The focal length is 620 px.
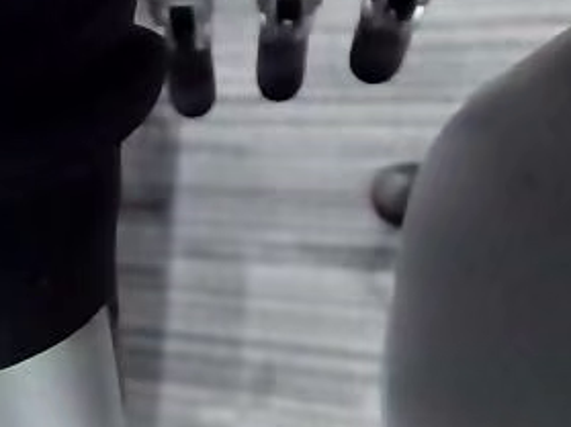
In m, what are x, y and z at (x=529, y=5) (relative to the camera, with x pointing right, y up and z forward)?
(0.211, 0.182, 0.533)

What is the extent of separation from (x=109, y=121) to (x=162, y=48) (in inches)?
0.54

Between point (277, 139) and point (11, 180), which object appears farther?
point (277, 139)

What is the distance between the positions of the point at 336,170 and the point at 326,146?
0.025m

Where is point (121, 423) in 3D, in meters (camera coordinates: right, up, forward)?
(-0.023, -0.030, 0.088)

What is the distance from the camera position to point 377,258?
56.7cm

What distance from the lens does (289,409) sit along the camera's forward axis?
1.934ft

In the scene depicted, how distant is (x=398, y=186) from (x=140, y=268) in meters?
0.275

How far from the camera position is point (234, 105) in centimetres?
60.0

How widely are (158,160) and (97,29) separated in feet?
1.907

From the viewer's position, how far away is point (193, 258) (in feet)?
2.013

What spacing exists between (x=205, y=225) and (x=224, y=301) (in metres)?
0.077

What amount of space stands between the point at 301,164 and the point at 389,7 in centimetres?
43.4

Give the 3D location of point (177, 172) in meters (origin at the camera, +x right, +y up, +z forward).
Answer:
(-0.110, 0.042, 0.618)

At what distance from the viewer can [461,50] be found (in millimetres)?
547

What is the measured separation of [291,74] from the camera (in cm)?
18.0

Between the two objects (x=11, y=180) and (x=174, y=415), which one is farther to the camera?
(x=174, y=415)

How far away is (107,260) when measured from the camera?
7.6 cm

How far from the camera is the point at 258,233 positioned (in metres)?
0.596

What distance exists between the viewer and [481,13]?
54.2 centimetres
